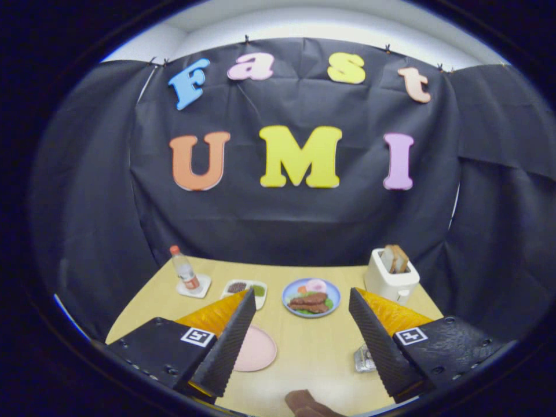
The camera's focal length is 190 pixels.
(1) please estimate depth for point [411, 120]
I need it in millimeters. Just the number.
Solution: 627
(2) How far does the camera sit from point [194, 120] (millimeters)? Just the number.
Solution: 780
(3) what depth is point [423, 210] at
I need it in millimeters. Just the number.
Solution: 719
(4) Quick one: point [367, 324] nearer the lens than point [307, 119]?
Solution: Yes.
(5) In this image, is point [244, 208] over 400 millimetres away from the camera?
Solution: Yes.
